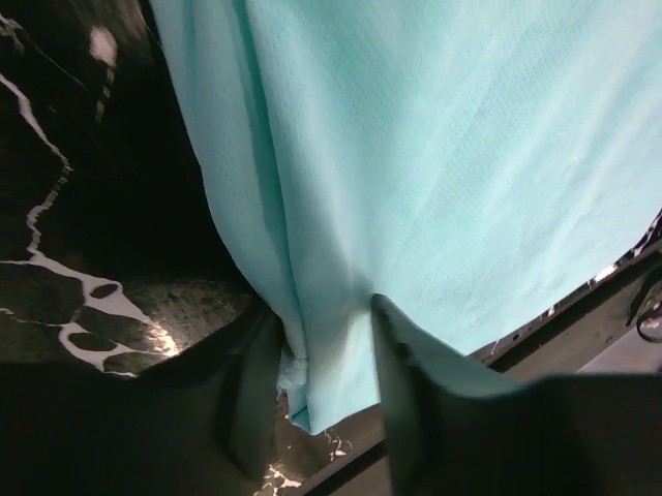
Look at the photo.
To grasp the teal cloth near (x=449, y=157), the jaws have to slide right.
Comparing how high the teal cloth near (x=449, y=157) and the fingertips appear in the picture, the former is higher.
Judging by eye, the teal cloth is 13.1cm from the camera.
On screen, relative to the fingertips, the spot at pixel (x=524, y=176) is higher.
